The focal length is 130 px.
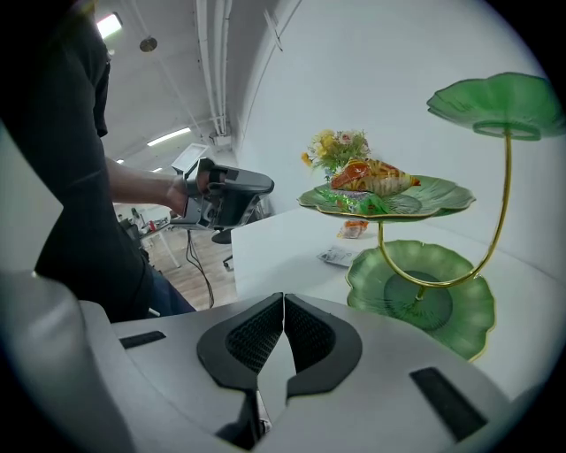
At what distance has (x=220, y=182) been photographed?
0.203 meters

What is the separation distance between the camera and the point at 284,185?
1510 mm

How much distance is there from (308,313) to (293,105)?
3.932 feet

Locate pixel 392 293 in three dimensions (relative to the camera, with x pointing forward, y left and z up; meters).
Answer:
(0.170, -0.176, -0.107)

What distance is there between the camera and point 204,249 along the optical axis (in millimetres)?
2448

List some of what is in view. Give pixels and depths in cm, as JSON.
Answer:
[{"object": "pale flat packet", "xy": [336, 257], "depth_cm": 30.3}]

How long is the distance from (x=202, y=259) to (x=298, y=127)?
91.54 inches

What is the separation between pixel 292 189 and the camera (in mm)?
1359

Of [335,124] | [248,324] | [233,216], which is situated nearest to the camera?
[248,324]

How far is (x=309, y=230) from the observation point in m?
0.492

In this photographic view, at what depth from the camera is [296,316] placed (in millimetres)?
83

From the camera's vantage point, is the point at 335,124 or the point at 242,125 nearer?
the point at 335,124

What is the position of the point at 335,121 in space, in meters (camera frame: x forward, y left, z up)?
(0.552, -0.262, 0.538)

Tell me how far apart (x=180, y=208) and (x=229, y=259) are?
69.09 inches

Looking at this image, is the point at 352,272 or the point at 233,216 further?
the point at 233,216

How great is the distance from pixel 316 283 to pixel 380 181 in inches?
8.51

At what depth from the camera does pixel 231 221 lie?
243 millimetres

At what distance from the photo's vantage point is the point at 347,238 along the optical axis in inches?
15.12
